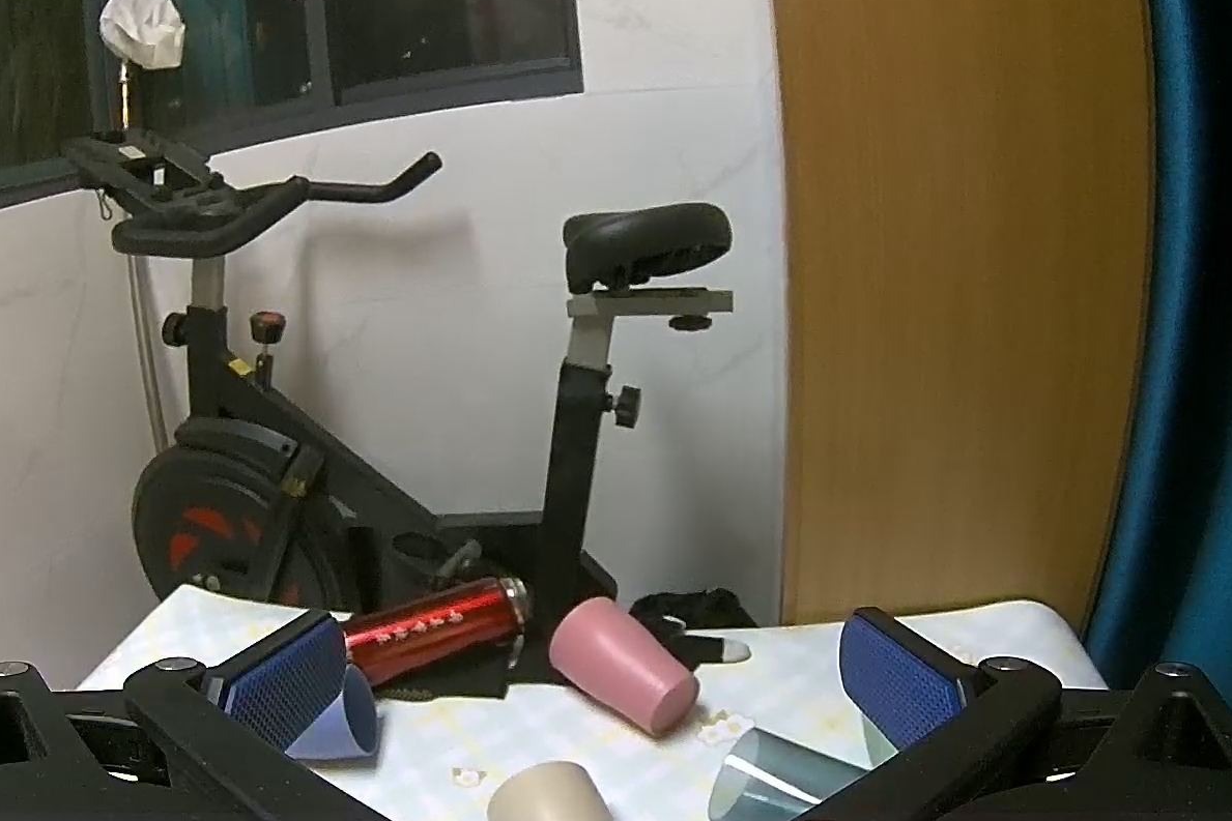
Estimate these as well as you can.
If only the right half of the picture were blacked out, would the wooden panel at pixel (942, 177) be mostly blacked out too? yes
Scanning the photo from top to bottom, do you reach the red metal bottle at pixel (437, 624) after the exercise bike at pixel (349, 476)? yes
Taking horizontal pixel position as a number rising toward the right, does the exercise bike at pixel (349, 476) score higher than the beige cup at pixel (550, 794)? no
Which direction would be a mistaken instruction for sliding from the wooden panel at pixel (942, 177) over to the beige cup at pixel (550, 794) in this image, left or right? right
If the only one of the red metal bottle at pixel (437, 624) and the beige cup at pixel (550, 794) left unmoved is the one nearest the lens, is the beige cup at pixel (550, 794) left unmoved? yes
Using a depth slice that isolates whichever of the exercise bike at pixel (349, 476) and the wooden panel at pixel (942, 177) is nearer, would the slice contain the wooden panel at pixel (942, 177)? yes
